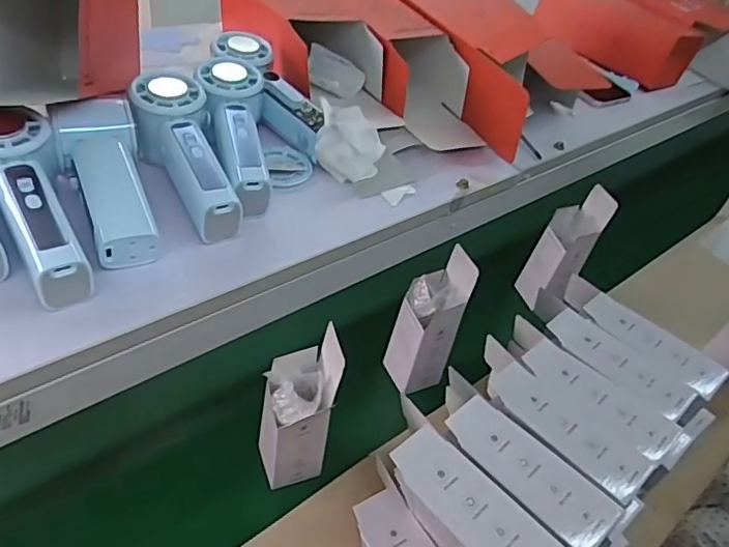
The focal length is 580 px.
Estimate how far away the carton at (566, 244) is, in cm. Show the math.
Edges: (600, 184), (530, 310)
Physical size: about 26.8 cm
Size in the image = sqrt((600 - 530)^2 + (310 - 184)^2) = 144 px
Distance = focal length * physical size / size in the image = 580 * 26.8 / 144 = 107.9 cm
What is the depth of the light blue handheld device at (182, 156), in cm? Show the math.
Edges: (154, 72), (210, 244)
Physical size: about 14.2 cm
Size in the image = sqrt((210 - 154)^2 + (244 - 72)^2) = 181 px
Distance = focal length * physical size / size in the image = 580 * 14.2 / 181 = 45.5 cm
